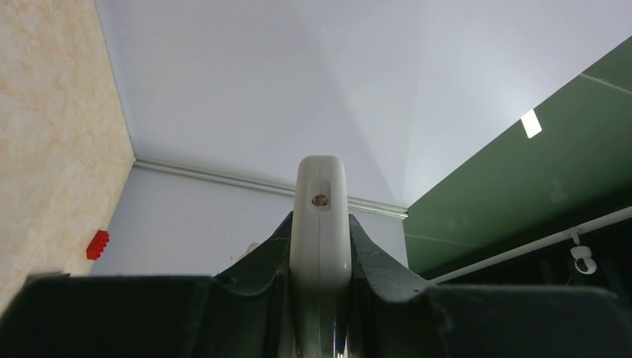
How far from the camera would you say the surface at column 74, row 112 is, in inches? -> 21.4 in
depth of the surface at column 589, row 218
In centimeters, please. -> 184.8 cm
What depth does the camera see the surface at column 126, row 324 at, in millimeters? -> 31 mm
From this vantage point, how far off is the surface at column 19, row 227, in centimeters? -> 45.9 cm
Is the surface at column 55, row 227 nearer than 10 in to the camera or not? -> no
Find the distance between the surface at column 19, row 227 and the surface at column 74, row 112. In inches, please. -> 7.9 in
